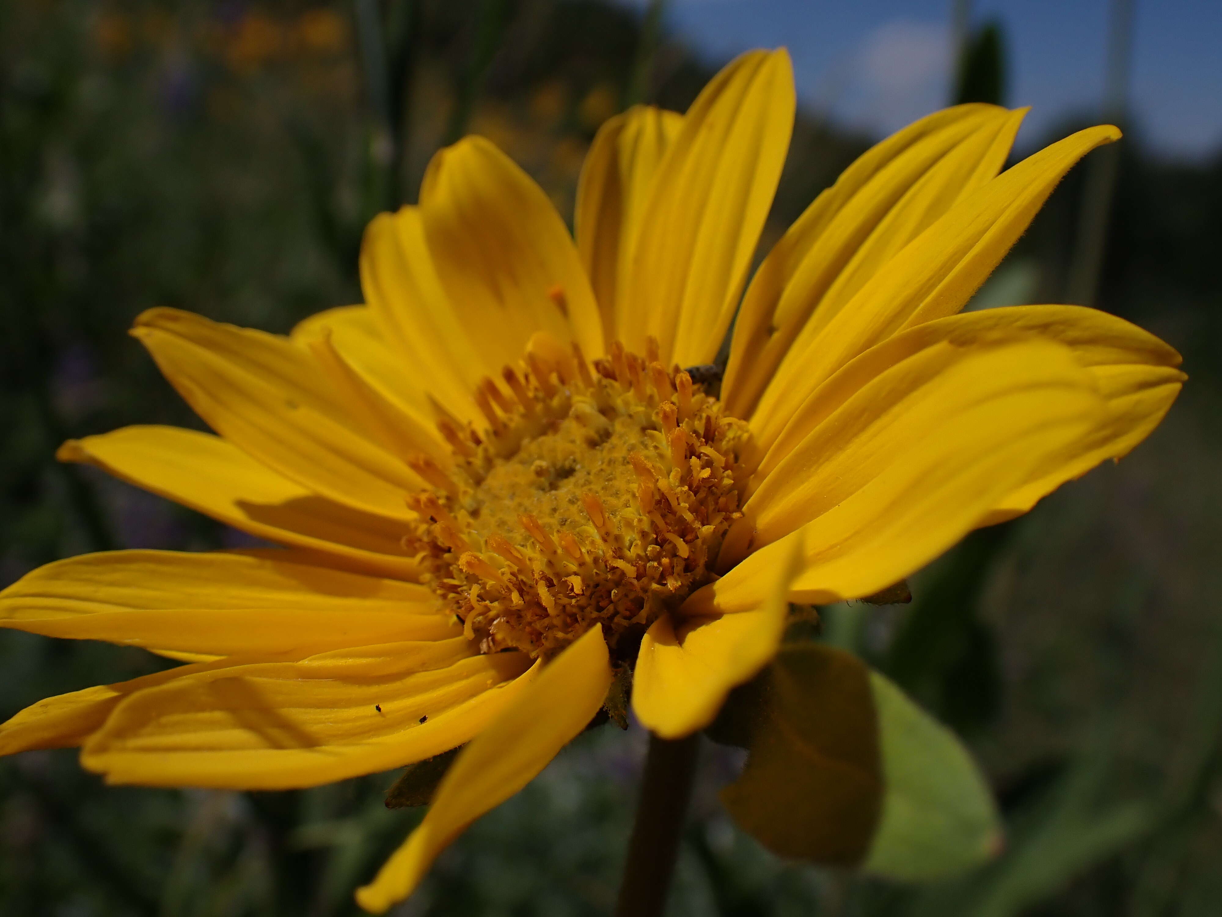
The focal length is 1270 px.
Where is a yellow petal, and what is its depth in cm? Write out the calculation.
Position in the image: (305, 718)
Edges: (81, 755), (525, 681)
Size in pixels = sqrt((525 - 81)**2 + (755 - 681)**2) = 450 px
True size ~ 2.8 cm
Depth = focal length * true size / size in pixels = 1270 * 2.8 / 450 = 7.9 cm
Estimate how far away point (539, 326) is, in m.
0.12
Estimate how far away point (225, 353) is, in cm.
11.2
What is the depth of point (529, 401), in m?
0.11
